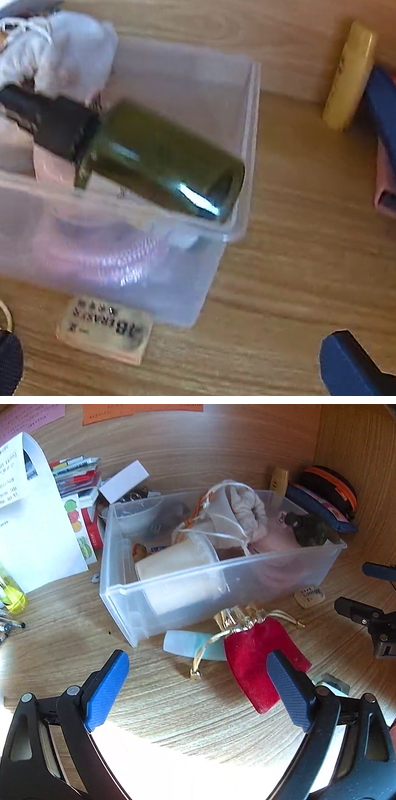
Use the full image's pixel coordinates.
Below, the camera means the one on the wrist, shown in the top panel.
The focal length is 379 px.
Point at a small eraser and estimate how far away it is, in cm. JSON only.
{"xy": [105, 331], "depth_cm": 16.2}
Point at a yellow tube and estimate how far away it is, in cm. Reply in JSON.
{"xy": [349, 74], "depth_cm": 27.2}
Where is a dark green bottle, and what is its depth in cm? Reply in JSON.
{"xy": [157, 160], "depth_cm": 11.8}
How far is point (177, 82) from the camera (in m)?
0.243
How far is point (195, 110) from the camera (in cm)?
25.7
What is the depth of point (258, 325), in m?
0.179
